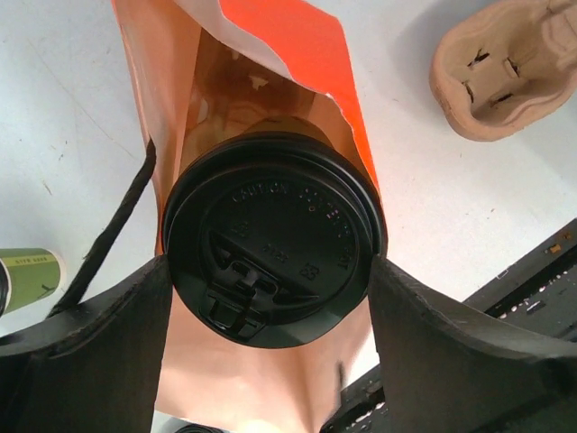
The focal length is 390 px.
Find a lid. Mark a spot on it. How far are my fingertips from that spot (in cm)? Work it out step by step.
Where the fingertips would meet: pixel (271, 264), depth ≈ 14.9 cm
Lid: pixel (275, 225), depth ≈ 13.6 cm
Ahead = object depth − fingertip depth = 13.6 − 14.9 = -1.3 cm
Right of the fingertips ≈ 0.1 cm
Down from the fingertips ≈ -1.5 cm
Distance = √(ahead² + right² + down²) = √((-1.3)² + 0.1² + (-1.5)²) = 2.0 cm
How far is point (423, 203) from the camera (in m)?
0.417
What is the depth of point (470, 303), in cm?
41.1
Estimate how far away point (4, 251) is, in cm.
44.2
